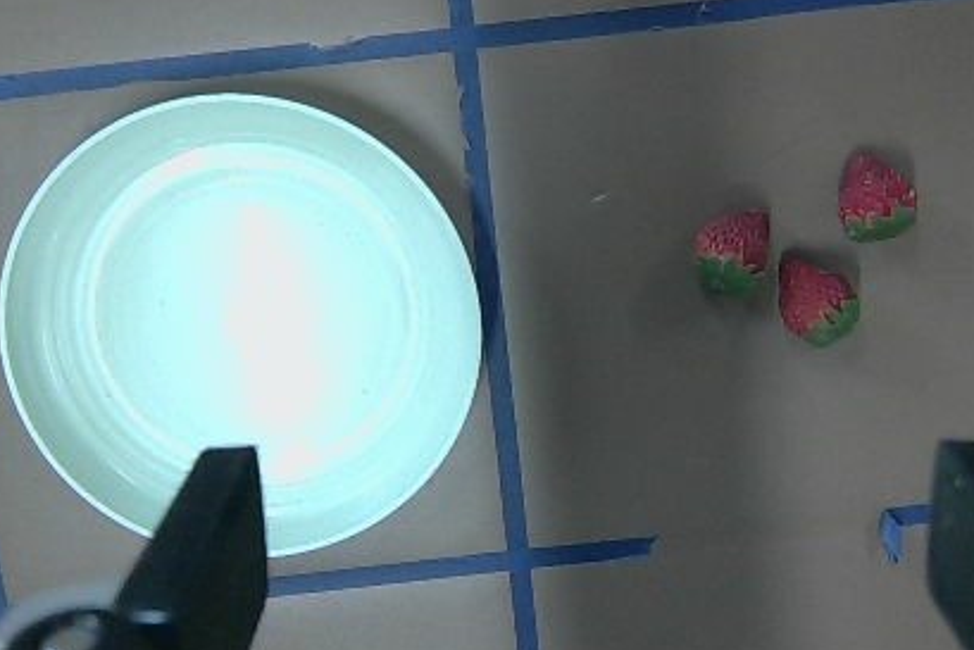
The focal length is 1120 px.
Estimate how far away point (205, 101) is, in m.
0.432
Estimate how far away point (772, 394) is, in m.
0.494
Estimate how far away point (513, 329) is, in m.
0.484
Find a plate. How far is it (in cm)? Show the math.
Pixel: (234, 272)
Edges: (0, 285), (480, 356)
Span in pixels = sqrt((480 - 0)**2 + (356 - 285)**2) = 485 px
Real span ~ 19.8 cm
Distance from the camera = focal length * real span / span in pixels = 1120 * 19.8 / 485 = 45.7 cm
